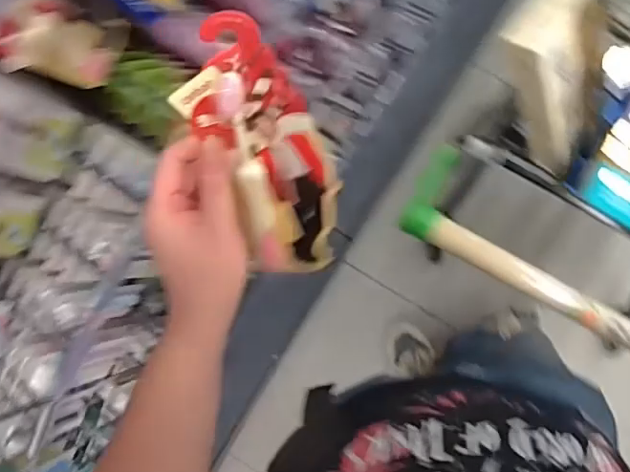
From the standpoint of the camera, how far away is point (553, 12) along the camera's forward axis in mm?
532

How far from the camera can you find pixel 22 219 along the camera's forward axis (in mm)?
493

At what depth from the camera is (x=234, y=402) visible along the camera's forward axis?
131.0cm

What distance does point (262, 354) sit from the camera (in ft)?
4.126

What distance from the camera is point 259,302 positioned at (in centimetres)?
111.5

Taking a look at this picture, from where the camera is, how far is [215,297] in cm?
40.4
